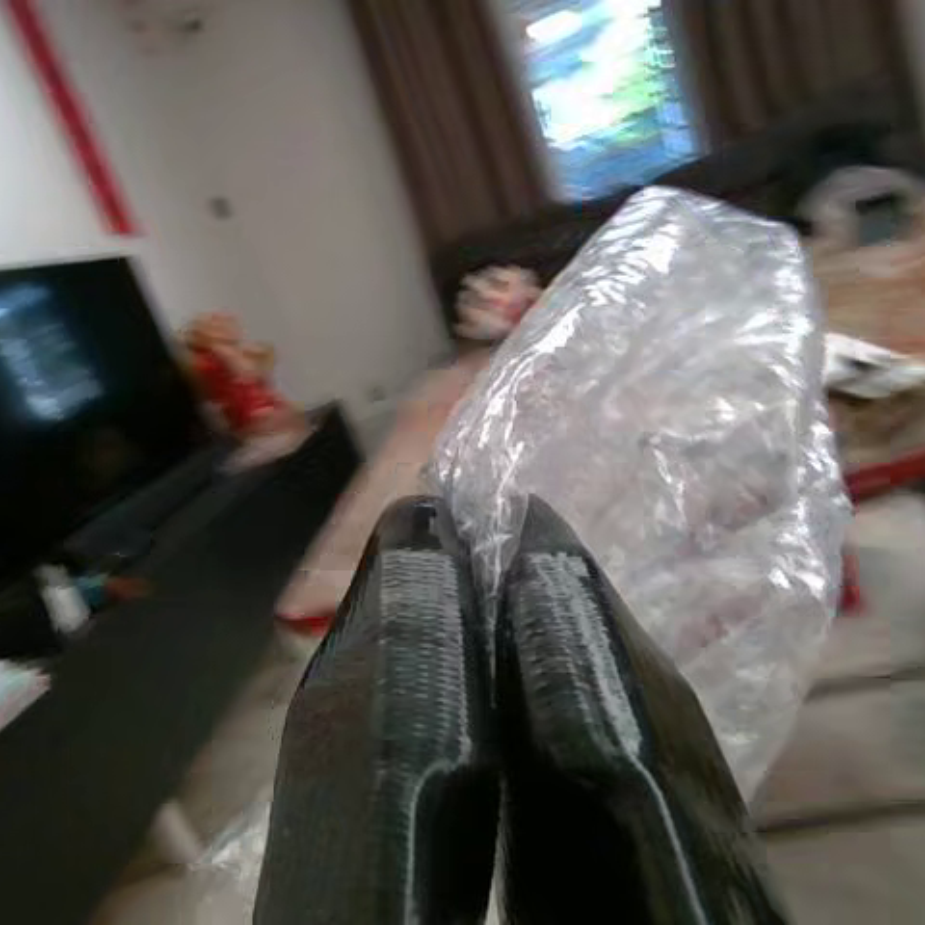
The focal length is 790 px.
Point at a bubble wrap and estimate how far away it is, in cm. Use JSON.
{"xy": [652, 403], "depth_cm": 11.8}
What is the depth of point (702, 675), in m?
0.107
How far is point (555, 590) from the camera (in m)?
0.069
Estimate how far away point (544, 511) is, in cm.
8.3
